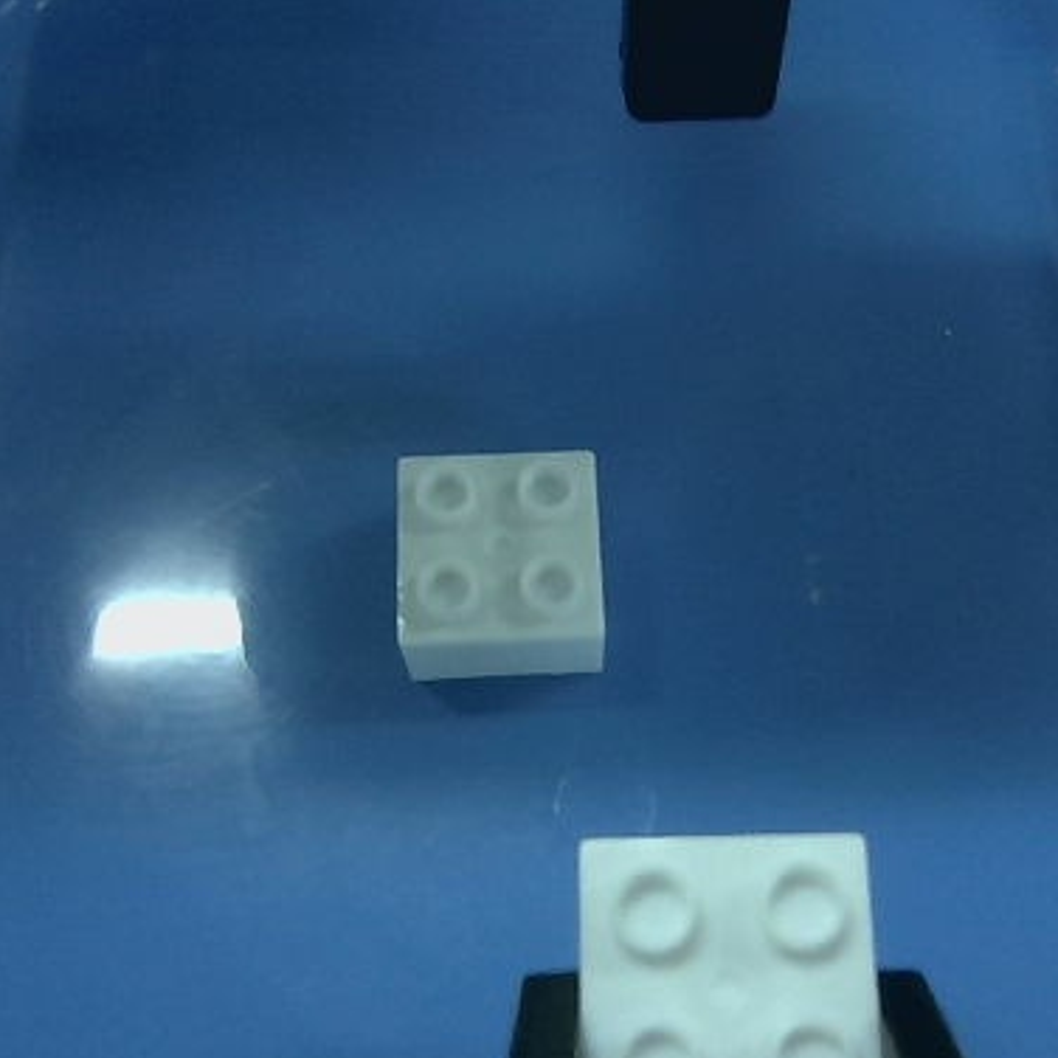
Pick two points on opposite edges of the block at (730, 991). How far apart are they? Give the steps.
True size ≈ 3.1 cm
Endpoints: (581, 994), (876, 989)
Size in the image = sqrt((876 - 581)^2 + (994 - 989)^2) = 295 px
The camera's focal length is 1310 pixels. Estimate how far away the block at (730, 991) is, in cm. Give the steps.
Depth = focal length * true size / size in the image = 1310 * 3.1 / 295 = 13.8 cm
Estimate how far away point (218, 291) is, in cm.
24.3
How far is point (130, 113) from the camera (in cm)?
25.6
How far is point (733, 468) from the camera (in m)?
0.234
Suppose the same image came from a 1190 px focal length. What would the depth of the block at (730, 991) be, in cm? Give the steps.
Depth = focal length * true size / size in the image = 1190 * 3.1 / 295 = 12.5 cm
